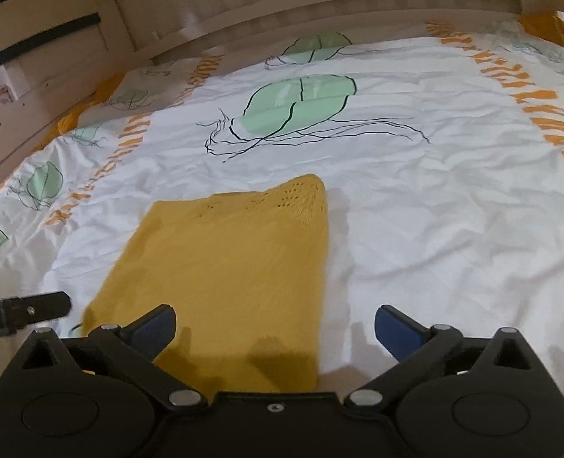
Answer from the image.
[request] Can you tell me which is farther away, point 128,313 or point 473,354?
[reply] Point 128,313.
[request] distance camera point 363,245
[reply] About 21.9 centimeters.
[request] Tell me the distance between the camera and point 471,146.
[reply] About 28.0 centimeters.
[request] Point 439,125: more than 50 centimeters from the lens or not? True or false?
[reply] False.
[request] Which is closer to the camera if you compare point 368,50 and point 114,78?
[reply] Point 368,50.
[request] what is distance between point 128,313 and point 363,245
[reply] About 17.8 centimeters.
